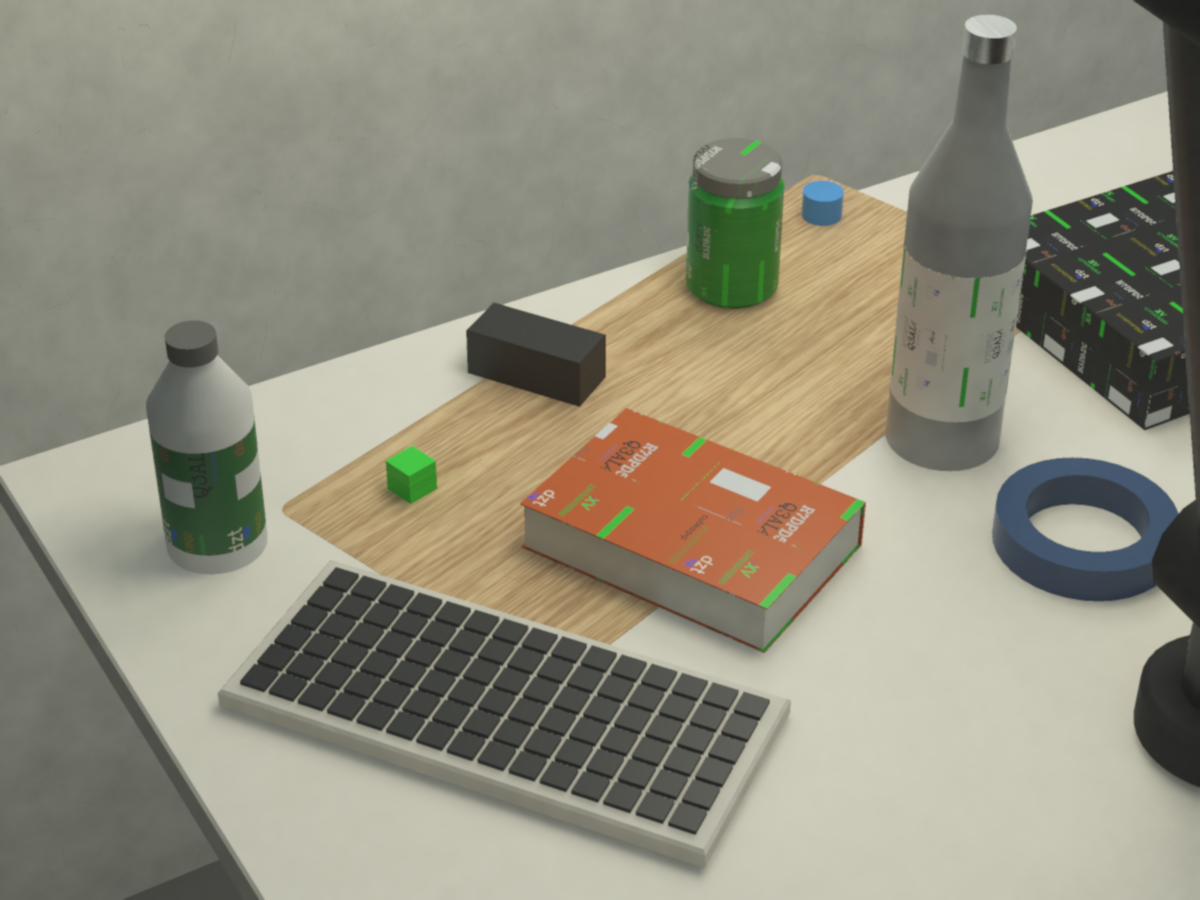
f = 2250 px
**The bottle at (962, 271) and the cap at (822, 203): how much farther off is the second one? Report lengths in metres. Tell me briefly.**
Looks like 0.32 m.

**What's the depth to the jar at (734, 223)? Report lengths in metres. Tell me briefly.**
Around 1.58 m.

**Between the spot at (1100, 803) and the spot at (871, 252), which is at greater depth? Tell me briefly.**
Looks like the spot at (871, 252).

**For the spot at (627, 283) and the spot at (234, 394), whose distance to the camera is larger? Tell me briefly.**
The spot at (627, 283), by depth.

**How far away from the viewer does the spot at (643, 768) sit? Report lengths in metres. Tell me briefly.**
Roughly 1.23 m from the viewpoint.

